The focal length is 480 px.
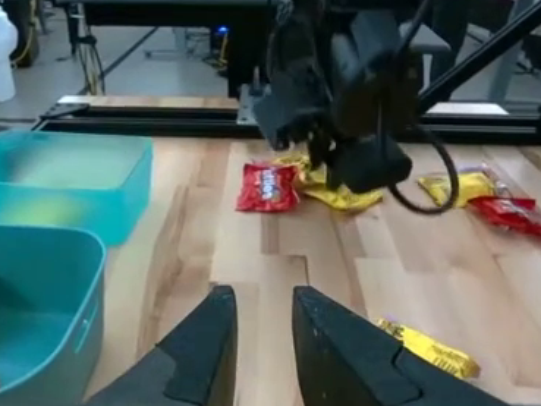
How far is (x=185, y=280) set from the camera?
412 mm

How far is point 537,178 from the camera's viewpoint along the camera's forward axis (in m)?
0.62

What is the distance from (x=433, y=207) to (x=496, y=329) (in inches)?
7.37

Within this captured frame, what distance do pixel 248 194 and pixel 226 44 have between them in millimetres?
550

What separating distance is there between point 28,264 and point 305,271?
233 mm

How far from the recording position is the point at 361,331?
8.1 cm

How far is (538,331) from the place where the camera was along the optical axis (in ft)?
1.26

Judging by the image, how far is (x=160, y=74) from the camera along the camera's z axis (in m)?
3.74

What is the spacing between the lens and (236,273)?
1.393 feet

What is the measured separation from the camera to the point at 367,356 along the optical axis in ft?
0.24

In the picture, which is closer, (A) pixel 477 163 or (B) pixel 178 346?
(B) pixel 178 346

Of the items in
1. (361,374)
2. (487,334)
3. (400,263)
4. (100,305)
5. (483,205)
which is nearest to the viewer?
(361,374)

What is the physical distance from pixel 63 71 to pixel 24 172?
390.2cm

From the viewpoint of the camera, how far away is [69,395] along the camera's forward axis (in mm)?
264

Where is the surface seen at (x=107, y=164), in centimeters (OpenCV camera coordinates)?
(-18.6, -4.3, 52.9)

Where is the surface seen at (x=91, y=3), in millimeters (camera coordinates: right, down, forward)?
(-379, -421, 982)

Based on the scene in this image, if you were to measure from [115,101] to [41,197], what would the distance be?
0.40m

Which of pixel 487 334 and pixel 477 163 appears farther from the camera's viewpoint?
pixel 477 163

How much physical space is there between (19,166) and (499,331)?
1.688ft

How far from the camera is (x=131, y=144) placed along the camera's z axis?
51.6 centimetres

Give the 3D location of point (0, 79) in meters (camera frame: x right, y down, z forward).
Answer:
(-1.964, -0.899, 3.298)

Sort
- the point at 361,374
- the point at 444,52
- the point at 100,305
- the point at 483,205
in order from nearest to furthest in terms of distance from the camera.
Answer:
the point at 361,374 → the point at 100,305 → the point at 483,205 → the point at 444,52

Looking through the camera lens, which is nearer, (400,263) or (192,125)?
(400,263)
